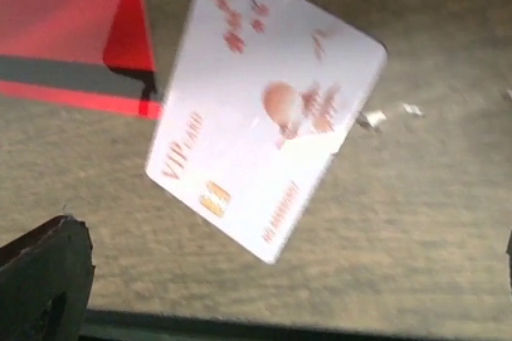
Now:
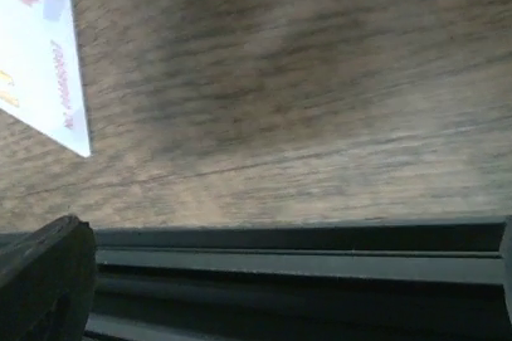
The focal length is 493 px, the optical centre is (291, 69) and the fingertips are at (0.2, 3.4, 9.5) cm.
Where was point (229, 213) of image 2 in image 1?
[388, 322]
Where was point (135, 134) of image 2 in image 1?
[328, 253]
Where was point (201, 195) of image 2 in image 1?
[369, 306]
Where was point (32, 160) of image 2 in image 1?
[198, 255]
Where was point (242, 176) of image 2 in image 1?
[413, 297]
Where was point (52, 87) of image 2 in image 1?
[268, 209]
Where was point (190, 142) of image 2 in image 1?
[380, 267]
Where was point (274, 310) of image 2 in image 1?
out of view
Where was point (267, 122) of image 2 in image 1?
[458, 265]
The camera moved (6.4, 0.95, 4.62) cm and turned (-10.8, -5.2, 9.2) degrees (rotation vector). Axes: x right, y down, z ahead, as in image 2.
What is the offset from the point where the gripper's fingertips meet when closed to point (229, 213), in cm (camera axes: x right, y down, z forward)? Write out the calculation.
Same point in image 1: (388, 322)
Lens distortion: small
With the camera's turn undone = (388, 322) rotated by (10.8, 5.2, -9.2) degrees = (457, 198)
Shift in x = 457 − 229 = 228 px
Pixels from centre = 457 − 291 = 166 px
Depth = (focal length × move right − pixels from centre × move ahead) / shift = (493 × 6.4 − 166 × 4.62) / 228 = (3155.2 − 766.92) / 228 = 2388.28 / 228 = 10.5 cm
Right of the camera = (x − centre x) × depth / focal length = (229 − 291) × 10.5 / 493 = -1.3 cm
Down from the camera = (y − centre y) × depth / focal length = (213 − 69) × 10.5 / 493 = 3.1 cm
From the fingertips = (right, down, depth) − fingertips = (-1.3, 3.1, 10.5) − (0.2, 3.4, 9.5) = (-1.5, -0.3, 1.0) cm
If I closed now, would that point be between the fingertips? maybe
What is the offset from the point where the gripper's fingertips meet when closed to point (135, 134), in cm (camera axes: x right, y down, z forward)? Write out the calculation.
Same point in image 1: (328, 253)
Lens distortion: small
With the camera's turn undone = (328, 253) rotated by (10.8, 5.2, -9.2) degrees = (391, 144)
Shift in x = 391 − 135 = 256 px
Pixels from centre = 391 − 291 = 100 px
Depth = (focal length × move right − pixels from centre × move ahead) / shift = (493 × 6.4 − 100 × 4.62) / 256 = (3155.2 − 462) / 256 = 2693.2 / 256 = 10.5 cm
Right of the camera = (x − centre x) × depth / focal length = (135 − 291) × 10.5 / 493 = -3.3 cm
Down from the camera = (y − centre y) × depth / focal length = (134 − 69) × 10.5 / 493 = 1.4 cm
From the fingertips = (right, down, depth) − fingertips = (-3.3, 1.4, 10.5) − (0.2, 3.4, 9.5) = (-3.5, -2.0, 1.0) cm
If I closed now, would that point be between the fingertips? no
